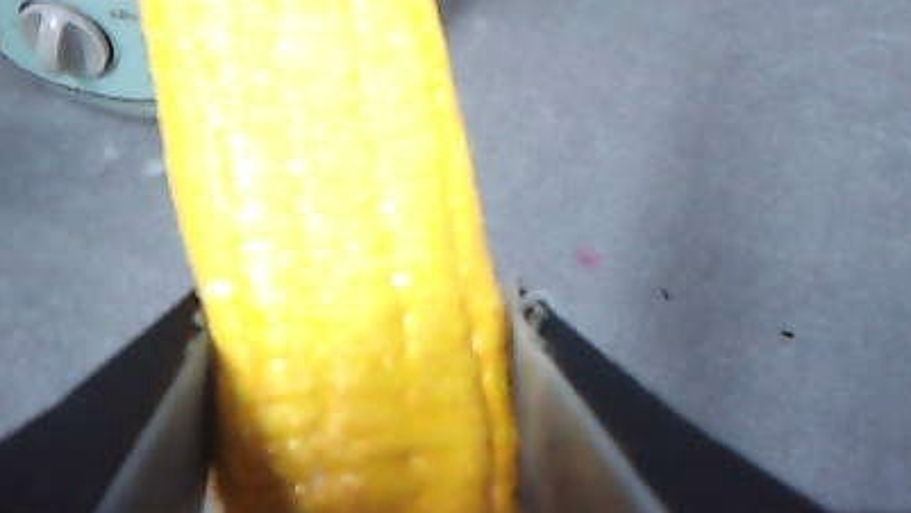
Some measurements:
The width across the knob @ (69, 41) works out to four centimetres.
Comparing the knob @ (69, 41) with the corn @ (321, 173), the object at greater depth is the knob.
